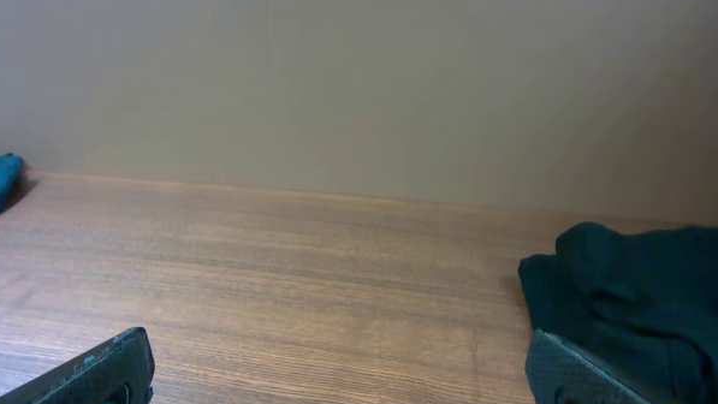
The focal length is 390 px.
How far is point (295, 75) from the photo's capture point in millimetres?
566

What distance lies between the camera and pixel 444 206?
0.61 metres

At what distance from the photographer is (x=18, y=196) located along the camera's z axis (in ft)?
1.94

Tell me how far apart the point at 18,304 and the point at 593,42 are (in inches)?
28.28

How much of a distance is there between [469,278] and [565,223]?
0.23 meters

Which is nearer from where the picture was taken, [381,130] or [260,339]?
[260,339]

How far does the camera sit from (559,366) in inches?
3.27

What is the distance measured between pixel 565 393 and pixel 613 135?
1.916 feet

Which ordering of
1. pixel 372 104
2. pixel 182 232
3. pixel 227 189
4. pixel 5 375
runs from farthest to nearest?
pixel 227 189 > pixel 372 104 > pixel 182 232 > pixel 5 375

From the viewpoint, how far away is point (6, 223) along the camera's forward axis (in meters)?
0.52

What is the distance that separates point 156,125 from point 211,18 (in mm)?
198

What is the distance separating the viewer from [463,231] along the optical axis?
21.36 inches

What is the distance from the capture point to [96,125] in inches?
25.10

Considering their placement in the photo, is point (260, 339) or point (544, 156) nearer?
point (260, 339)

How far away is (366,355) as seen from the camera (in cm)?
33.5

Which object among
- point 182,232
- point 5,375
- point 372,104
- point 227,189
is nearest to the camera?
point 5,375

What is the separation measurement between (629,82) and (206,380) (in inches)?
23.80

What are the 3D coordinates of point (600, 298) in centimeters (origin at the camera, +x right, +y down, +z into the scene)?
(20.4, 8.2, 33.1)

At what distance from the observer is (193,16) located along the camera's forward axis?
545 mm

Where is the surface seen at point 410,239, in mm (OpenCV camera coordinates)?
(68, 50, 516)

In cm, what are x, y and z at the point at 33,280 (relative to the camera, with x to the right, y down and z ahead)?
(-35.1, 8.5, 40.6)

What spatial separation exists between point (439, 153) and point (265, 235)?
0.932 feet
